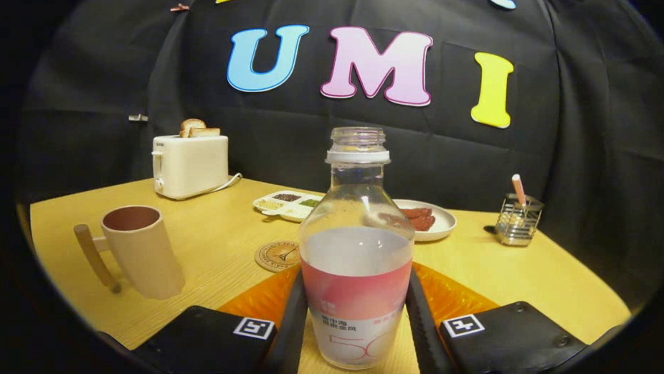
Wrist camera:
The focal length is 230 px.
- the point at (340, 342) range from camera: 0.113 m
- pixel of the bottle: (356, 252)
